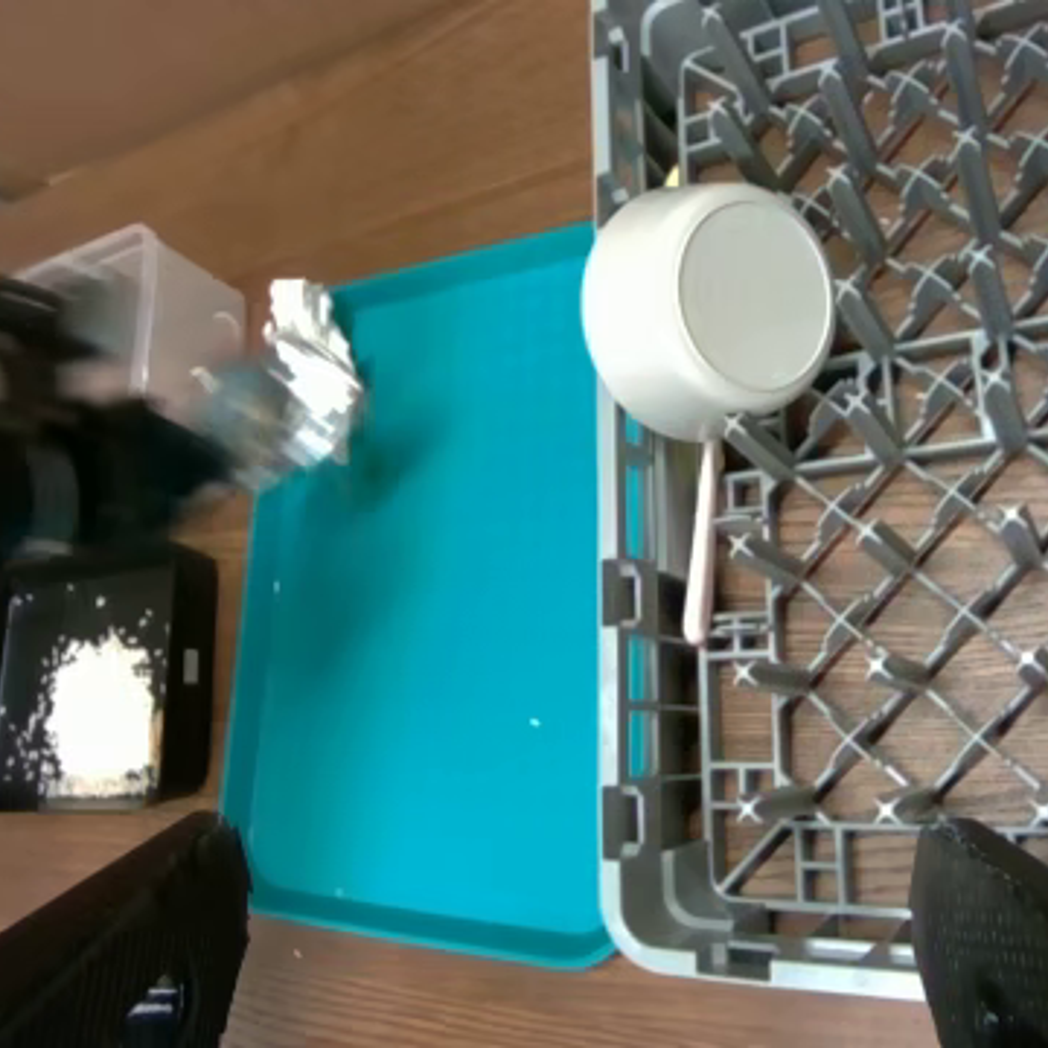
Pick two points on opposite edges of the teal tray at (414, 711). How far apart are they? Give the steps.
True size ~ 41.6 cm
Edge pixels: (400, 271), (417, 940)
Apparent size = sqrt((417 - 400)**2 + (940 - 271)**2) = 669 px
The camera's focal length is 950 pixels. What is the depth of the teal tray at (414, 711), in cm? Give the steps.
Depth = focal length * true size / apparent size = 950 * 41.6 / 669 = 59.1 cm
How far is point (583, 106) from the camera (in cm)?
60.4
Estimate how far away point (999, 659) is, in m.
0.411
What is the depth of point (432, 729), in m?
0.556
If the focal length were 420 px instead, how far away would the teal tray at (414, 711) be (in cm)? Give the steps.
Depth = focal length * true size / apparent size = 420 * 41.6 / 669 = 26.1 cm
